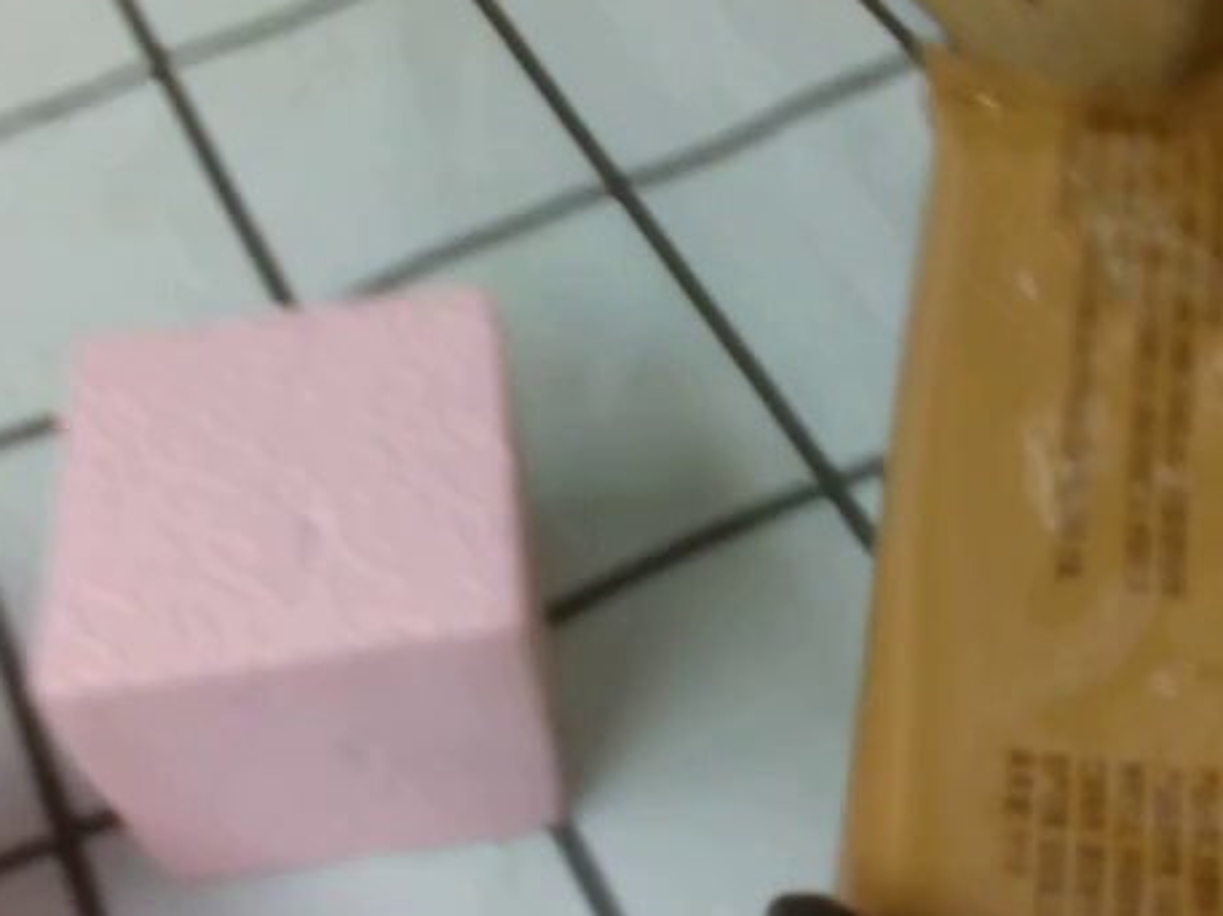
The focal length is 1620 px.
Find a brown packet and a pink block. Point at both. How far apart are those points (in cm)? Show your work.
Brown packet: pixel (1146, 810), depth ~ 12.8 cm
Pink block: pixel (290, 665), depth ~ 11.8 cm
Difference across the image ~ 6.7 cm
Depth difference = 12.8 - 11.8 = 1.0 cm
Total distance = sqrt(difference across the image**2 + depth difference**2) = sqrt(6.7**2 + 1.0**2) = 6.8 cm
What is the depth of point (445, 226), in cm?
18.7
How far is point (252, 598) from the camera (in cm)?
12.1
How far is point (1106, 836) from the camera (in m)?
0.127
